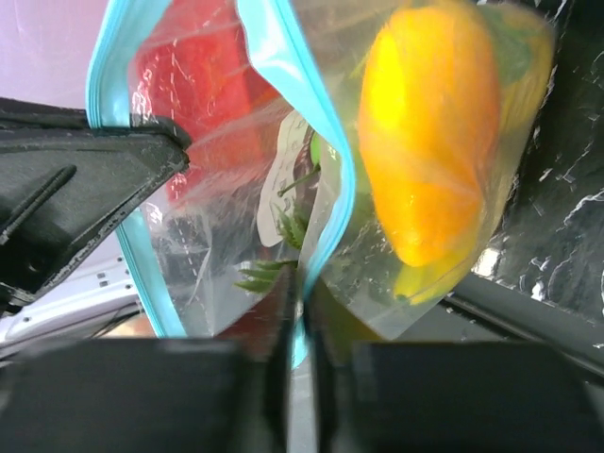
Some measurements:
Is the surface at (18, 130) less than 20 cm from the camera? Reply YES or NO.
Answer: YES.
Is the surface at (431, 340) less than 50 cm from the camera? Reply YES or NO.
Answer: YES.
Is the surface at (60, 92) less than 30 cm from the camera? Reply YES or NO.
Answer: NO.
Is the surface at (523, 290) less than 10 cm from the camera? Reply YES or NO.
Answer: NO.
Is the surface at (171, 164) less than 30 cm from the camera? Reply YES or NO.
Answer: YES.
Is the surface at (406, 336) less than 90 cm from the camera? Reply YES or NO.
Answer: YES.
